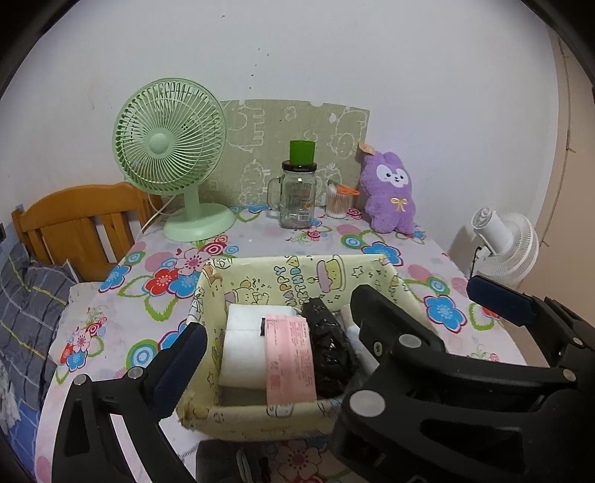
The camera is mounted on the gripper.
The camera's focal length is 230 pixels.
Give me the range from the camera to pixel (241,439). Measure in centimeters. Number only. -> 12.5
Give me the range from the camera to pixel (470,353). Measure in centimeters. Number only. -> 23.6
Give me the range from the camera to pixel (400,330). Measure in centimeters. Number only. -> 7.4
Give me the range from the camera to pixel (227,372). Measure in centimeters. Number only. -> 17.1
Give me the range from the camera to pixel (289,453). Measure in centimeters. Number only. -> 15.1
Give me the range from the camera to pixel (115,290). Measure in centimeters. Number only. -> 29.6
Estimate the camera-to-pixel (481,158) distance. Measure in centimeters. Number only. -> 55.9
